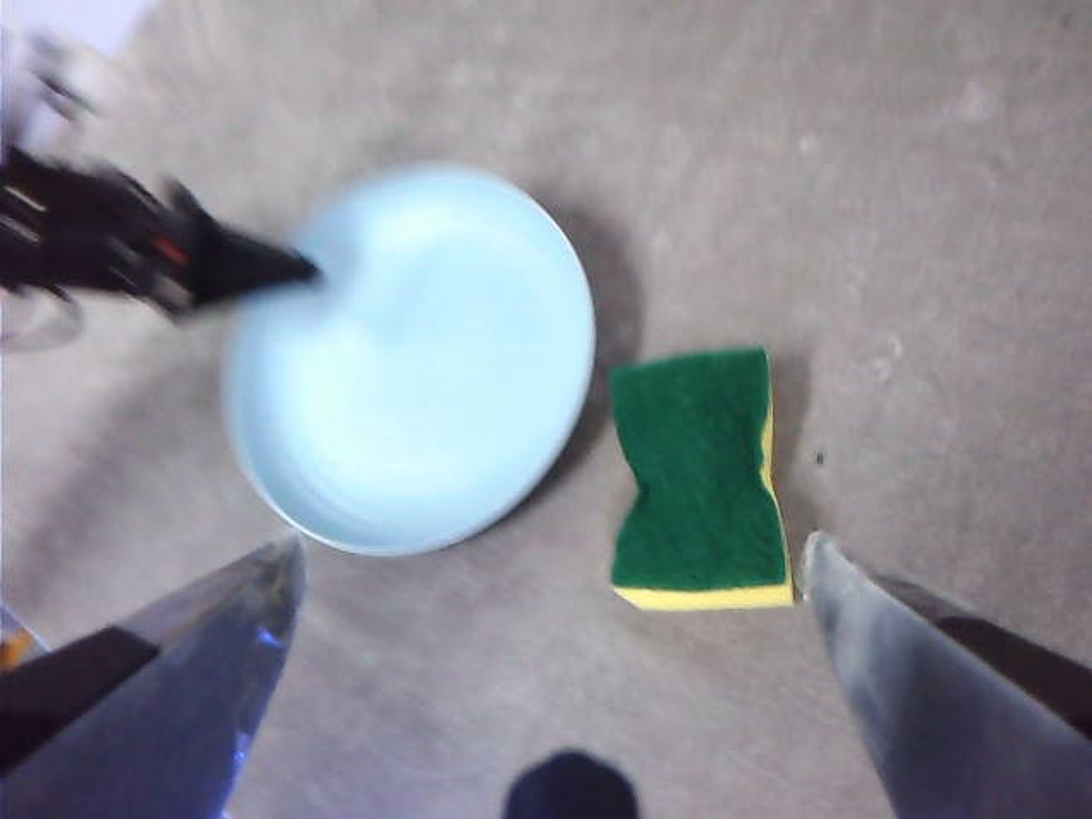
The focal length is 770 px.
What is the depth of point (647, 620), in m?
0.32
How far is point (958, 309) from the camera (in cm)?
32.1
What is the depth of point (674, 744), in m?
0.30
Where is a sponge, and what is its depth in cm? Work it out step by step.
Pixel: (700, 480)
Edges: (693, 353), (704, 609)
Size in the image = √((704 - 693)² + (609 - 353)²) = 256 px
Real size ≈ 10.3 cm
Depth = focal length × real size / size in the image = 770 × 10.3 / 256 = 31.0 cm
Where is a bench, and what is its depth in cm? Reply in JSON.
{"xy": [853, 171], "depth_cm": 36.7}
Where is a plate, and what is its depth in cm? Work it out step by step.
Pixel: (418, 365)
Edges: (290, 524), (537, 204)
Size in the image = √((537 - 290)² + (524 - 204)²) = 404 px
Real size ≈ 20.4 cm
Depth = focal length × real size / size in the image = 770 × 20.4 / 404 = 38.9 cm
